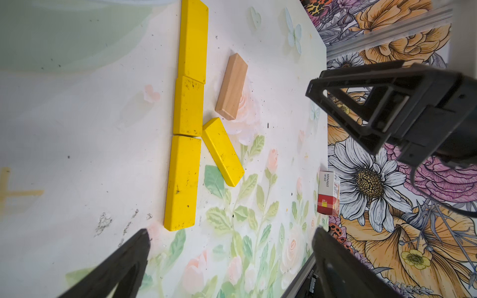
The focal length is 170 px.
Operator: Please report the up or down distance, in the wrist camera image, between the gripper's pointing line and the straight stem located at 187,108.
Options: 4.0cm down | 4.0cm up
Robot: 4.0cm up
Operator: Which way is the straight stem located at 187,108 from the fingertips, left or right, and how far?
Options: 4.9cm to the right | 4.9cm to the left
Robot: 4.9cm to the left
Operator: Ignoring left-right and up-down, how far ahead of the fingers along the approach axis is the straight stem located at 187,108?
Options: 11.2cm | 22.6cm
Robot: 11.2cm
